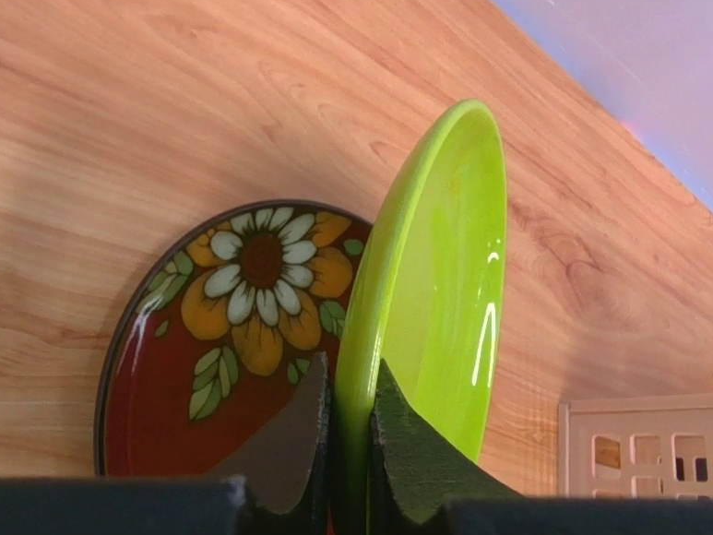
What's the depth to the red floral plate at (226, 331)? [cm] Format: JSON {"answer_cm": 19.7}
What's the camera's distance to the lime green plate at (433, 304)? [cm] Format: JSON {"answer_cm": 20.0}
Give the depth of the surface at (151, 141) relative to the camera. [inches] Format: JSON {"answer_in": 8.0}
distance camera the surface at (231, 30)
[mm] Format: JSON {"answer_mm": 237}
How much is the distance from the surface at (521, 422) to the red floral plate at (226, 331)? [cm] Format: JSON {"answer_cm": 18.1}
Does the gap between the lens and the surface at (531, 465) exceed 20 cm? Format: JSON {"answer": true}
